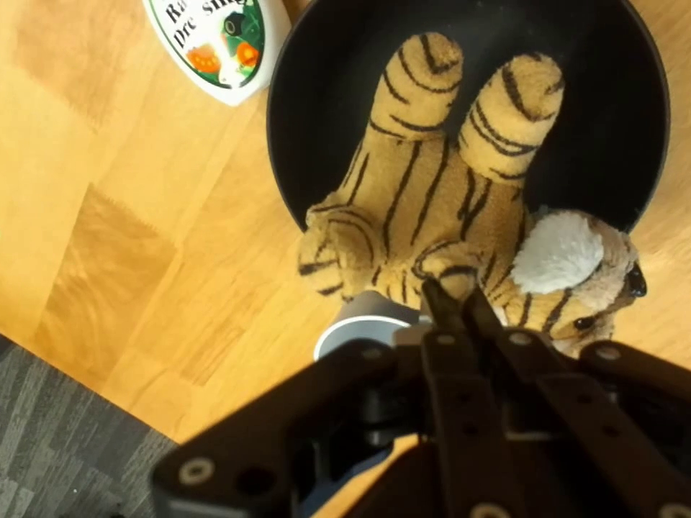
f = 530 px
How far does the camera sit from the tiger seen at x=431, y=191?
168mm

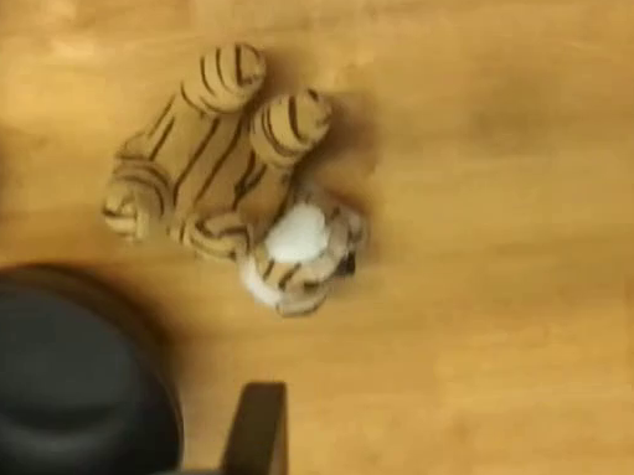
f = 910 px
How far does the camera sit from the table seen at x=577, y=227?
489mm

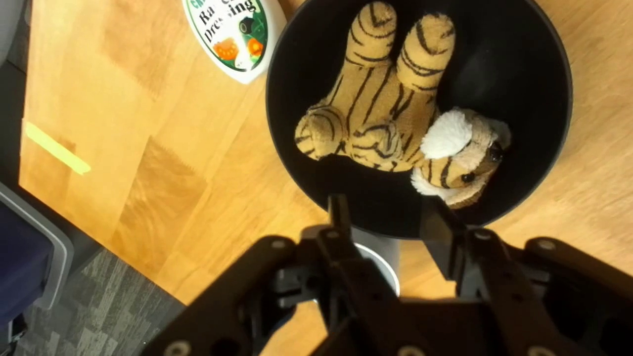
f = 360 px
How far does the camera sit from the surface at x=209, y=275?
461mm

